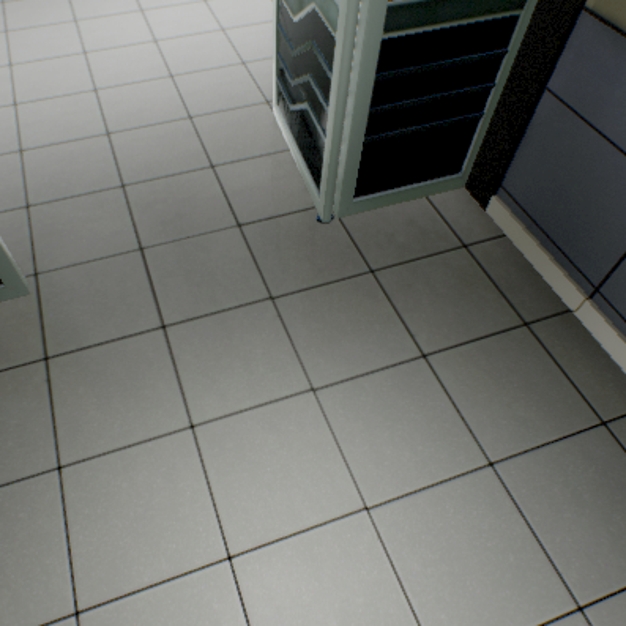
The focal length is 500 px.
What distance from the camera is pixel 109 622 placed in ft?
4.78

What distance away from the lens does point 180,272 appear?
235 centimetres

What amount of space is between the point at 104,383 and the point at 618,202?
2110mm

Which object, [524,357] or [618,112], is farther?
[524,357]

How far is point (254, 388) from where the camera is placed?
200 centimetres

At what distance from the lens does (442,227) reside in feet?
8.70

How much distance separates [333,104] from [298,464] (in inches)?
56.8

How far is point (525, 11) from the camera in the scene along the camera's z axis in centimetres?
217

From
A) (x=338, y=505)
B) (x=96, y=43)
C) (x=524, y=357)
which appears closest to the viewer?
(x=338, y=505)

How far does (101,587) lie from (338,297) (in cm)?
148

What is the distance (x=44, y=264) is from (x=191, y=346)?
879 millimetres

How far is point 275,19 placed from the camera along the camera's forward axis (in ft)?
8.95

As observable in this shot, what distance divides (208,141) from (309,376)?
167 cm

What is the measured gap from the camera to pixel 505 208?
261cm

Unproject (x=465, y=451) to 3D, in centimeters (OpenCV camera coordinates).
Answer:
(56, 52, 191)

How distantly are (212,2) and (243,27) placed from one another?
49 centimetres

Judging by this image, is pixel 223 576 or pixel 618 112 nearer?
pixel 223 576

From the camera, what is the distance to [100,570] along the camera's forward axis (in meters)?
1.54

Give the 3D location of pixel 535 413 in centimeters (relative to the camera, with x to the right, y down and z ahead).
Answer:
(85, 40, 204)

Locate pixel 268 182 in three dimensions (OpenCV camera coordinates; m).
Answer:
(-0.26, -0.70, 2.79)

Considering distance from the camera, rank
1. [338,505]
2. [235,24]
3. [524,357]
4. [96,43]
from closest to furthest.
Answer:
[338,505]
[524,357]
[96,43]
[235,24]

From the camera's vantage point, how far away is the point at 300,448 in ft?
6.12

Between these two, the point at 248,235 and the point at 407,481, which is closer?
the point at 407,481
